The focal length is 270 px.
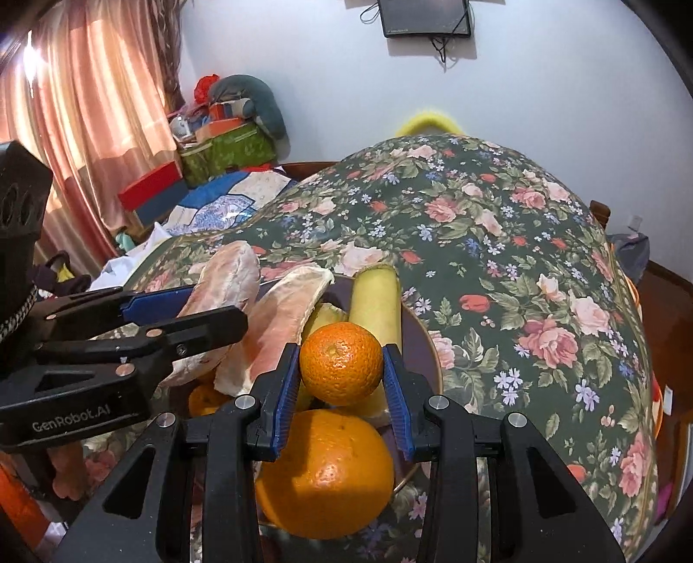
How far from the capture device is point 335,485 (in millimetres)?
81

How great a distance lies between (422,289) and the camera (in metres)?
0.23

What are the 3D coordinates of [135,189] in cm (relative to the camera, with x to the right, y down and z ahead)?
(-79.5, -38.6, 77.7)

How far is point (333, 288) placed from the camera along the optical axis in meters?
0.21

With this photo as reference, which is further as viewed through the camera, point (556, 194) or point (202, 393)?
point (556, 194)

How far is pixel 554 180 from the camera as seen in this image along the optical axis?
0.34 metres

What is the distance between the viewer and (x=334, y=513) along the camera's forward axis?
7.5 cm

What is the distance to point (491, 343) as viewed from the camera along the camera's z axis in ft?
0.57

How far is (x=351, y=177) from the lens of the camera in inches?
18.83

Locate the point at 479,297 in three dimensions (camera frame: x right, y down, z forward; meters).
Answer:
(0.125, 0.009, 0.215)

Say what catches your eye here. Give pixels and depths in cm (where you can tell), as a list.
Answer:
- small orange (341, 363): 9.9 cm
- pink curtain (87, 108)

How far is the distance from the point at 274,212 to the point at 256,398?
0.42 metres

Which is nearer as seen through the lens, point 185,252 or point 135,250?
point 185,252

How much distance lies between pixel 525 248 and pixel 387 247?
168 mm

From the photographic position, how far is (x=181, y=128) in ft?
4.35

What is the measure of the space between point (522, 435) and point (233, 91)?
178.3cm

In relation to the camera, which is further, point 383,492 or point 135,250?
point 135,250

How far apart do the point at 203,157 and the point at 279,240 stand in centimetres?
136.4
